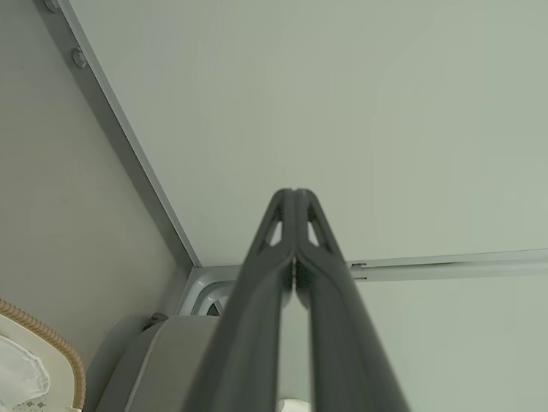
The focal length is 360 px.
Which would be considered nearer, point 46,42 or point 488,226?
point 46,42

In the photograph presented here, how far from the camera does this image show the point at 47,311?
0.54 m

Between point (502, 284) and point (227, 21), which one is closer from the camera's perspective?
point (227, 21)

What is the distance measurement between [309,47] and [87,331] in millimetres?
611

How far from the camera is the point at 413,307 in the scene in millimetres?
926

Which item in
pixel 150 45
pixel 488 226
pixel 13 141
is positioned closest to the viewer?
pixel 13 141

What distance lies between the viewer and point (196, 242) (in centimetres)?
91.9

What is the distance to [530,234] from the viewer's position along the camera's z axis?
757 mm

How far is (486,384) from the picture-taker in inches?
42.60

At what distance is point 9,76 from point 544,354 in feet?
4.49

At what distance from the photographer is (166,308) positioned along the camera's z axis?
2.799 feet

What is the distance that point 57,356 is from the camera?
41.4cm

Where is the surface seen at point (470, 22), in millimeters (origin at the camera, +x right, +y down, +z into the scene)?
(300, -281, 534)

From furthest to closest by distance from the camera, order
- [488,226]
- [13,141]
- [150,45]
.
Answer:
[488,226]
[150,45]
[13,141]

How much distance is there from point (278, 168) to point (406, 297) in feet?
1.56

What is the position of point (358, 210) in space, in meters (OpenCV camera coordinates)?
(0.188, 0.011, 0.793)

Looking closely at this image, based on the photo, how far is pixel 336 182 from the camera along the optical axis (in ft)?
2.48

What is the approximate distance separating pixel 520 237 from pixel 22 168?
95.1 cm

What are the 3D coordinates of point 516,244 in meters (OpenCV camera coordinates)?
(0.540, 0.086, 0.778)

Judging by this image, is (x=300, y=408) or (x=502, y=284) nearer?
(x=300, y=408)

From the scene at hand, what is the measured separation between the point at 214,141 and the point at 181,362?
42.1 cm

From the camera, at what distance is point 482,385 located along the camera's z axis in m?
1.08

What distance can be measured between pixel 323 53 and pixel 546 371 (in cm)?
110.5
